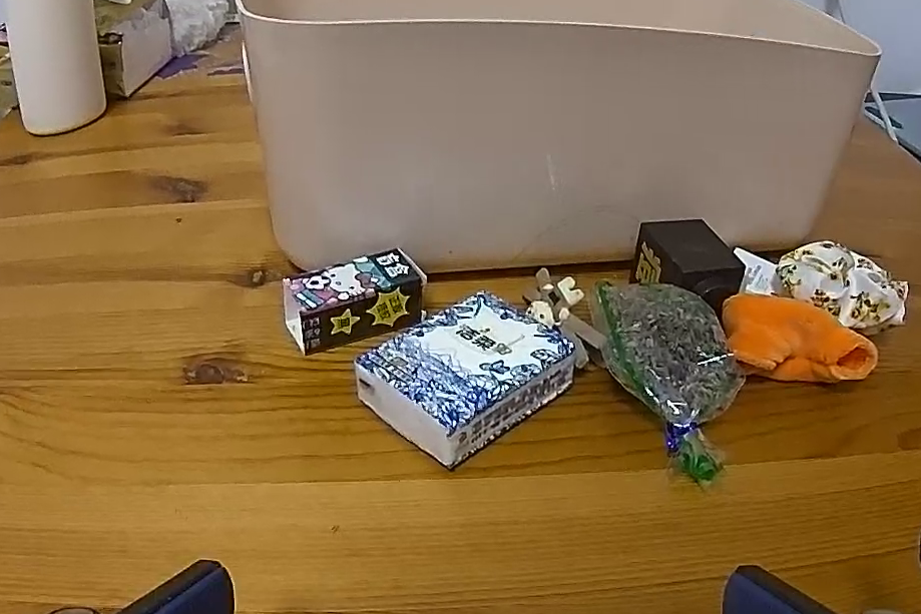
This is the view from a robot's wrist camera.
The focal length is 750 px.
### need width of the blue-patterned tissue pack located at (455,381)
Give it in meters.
0.064m

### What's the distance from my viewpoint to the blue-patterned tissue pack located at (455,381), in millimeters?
Roughly 239mm from the viewpoint.

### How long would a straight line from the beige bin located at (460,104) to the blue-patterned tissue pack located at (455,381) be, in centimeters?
That's roughly 10.1cm.

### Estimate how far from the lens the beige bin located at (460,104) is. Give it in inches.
Approximately 10.0in.

